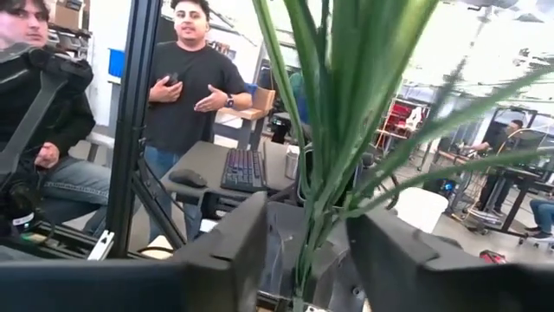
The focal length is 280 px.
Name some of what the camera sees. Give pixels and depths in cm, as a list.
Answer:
- stems (333, 130): 9.4 cm

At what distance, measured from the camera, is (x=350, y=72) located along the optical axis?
0.286ft

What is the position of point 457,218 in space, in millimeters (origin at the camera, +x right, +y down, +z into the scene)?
(2712, 941, 4198)

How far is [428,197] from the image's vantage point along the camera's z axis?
3.108 metres

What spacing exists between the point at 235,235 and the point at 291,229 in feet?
0.419

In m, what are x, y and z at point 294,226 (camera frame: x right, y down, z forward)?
(0.011, 0.048, 0.192)

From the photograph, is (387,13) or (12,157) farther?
(12,157)

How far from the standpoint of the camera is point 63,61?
55.5cm

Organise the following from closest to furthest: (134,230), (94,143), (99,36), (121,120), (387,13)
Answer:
(387,13), (121,120), (134,230), (94,143), (99,36)

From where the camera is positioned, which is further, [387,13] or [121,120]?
[121,120]

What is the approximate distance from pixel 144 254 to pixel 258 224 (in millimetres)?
656

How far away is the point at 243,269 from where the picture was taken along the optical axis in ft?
0.239

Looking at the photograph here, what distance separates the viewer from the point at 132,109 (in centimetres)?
46.7

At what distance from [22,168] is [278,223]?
2.066 feet

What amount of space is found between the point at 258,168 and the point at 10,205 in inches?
29.90

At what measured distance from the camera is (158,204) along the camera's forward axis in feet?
1.668

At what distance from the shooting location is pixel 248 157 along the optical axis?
128.3cm

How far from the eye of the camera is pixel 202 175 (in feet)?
3.324
